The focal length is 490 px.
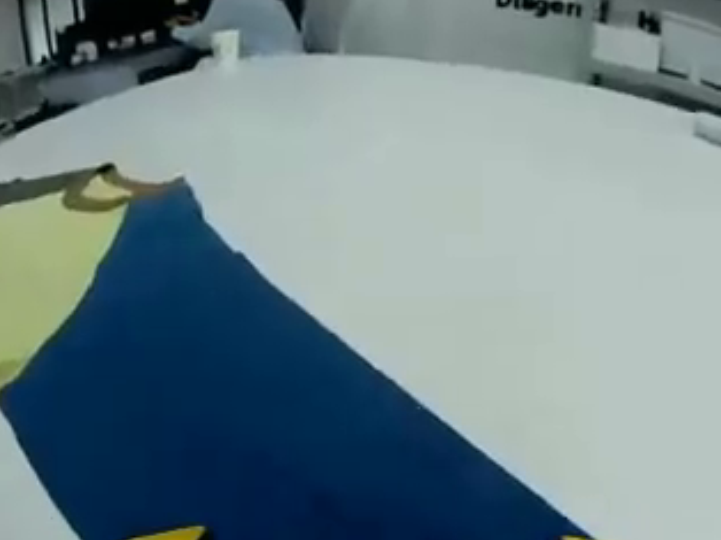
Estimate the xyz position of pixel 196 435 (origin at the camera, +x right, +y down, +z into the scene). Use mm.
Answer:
(-58, 57, 158)

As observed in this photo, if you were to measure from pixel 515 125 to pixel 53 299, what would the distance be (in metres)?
0.466

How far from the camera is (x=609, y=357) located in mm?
187

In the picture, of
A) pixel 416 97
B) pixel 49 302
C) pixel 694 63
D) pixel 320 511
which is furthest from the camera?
pixel 694 63

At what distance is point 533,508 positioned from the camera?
0.129 metres

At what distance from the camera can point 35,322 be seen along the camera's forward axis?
0.215m

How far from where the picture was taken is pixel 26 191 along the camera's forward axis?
40.4cm

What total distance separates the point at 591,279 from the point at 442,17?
2580 millimetres

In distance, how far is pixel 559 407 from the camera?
0.539 ft

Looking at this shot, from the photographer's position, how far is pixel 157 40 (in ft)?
7.521

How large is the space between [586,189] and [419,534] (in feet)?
1.008

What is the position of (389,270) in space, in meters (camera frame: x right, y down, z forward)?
(0.015, 0.000, 0.248)

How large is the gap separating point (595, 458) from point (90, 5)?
320.7 cm

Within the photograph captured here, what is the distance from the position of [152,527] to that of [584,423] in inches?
5.97

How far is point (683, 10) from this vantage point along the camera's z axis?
169.7 centimetres

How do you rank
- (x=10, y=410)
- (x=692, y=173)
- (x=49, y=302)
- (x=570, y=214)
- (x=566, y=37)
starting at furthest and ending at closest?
(x=566, y=37)
(x=692, y=173)
(x=570, y=214)
(x=49, y=302)
(x=10, y=410)

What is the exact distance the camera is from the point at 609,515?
124 mm

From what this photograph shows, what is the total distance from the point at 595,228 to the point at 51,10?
7.148 meters

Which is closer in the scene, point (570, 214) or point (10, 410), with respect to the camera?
point (10, 410)

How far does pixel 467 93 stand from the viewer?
2.142 ft

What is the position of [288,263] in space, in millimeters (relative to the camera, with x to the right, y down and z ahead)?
(-38, -4, 257)

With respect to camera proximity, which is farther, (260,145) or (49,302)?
(260,145)
